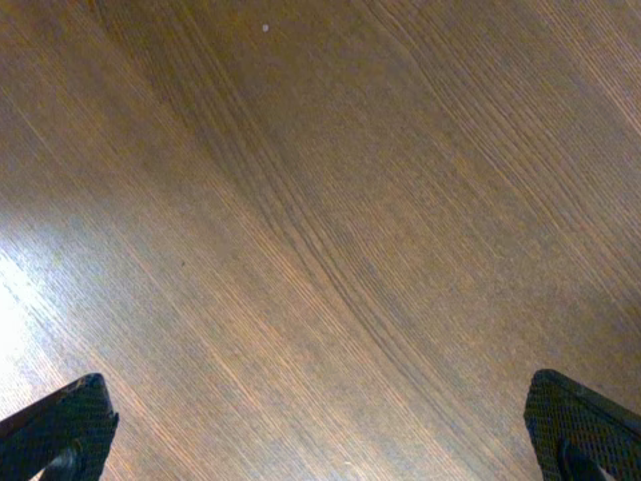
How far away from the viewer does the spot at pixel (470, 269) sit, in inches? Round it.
14 in
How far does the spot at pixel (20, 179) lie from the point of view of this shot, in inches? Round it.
14 in
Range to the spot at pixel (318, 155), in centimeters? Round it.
35 cm
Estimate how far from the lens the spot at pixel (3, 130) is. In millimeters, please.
357 mm
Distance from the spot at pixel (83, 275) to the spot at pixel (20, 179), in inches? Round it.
4 in
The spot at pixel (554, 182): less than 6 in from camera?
no
